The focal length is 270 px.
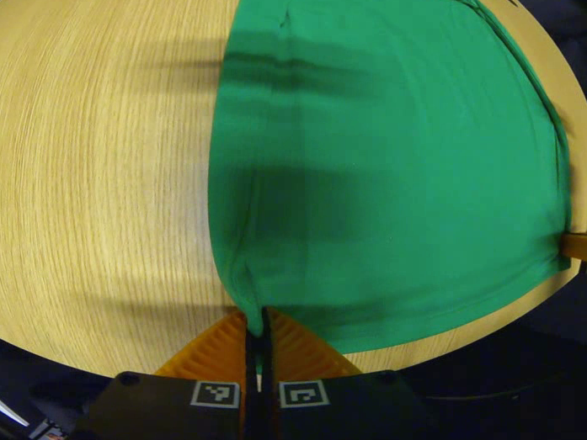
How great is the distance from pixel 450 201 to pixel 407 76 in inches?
4.74

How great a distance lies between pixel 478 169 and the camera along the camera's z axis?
7.85 inches

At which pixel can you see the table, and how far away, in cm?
(62,145), 14.5 cm

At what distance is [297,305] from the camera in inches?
7.21

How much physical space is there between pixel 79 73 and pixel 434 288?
366 mm

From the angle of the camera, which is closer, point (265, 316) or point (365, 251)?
point (265, 316)

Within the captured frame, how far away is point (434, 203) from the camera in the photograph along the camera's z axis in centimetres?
19.3

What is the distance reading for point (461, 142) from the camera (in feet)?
0.63

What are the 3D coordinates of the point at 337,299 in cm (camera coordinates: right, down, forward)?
(3.3, 6.6, 18.8)

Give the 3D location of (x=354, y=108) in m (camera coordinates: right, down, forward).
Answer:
(0.045, -0.088, 0.173)

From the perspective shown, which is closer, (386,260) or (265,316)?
(265,316)

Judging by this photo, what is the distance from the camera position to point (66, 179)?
14.9 cm

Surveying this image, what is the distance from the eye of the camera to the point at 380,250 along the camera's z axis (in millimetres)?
188

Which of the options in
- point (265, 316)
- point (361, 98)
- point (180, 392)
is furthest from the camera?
point (361, 98)

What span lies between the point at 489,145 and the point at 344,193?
0.17 metres

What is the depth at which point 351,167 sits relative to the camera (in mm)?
177

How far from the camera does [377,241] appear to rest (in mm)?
186

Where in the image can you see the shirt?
[391,145]

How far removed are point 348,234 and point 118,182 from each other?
16.5 centimetres
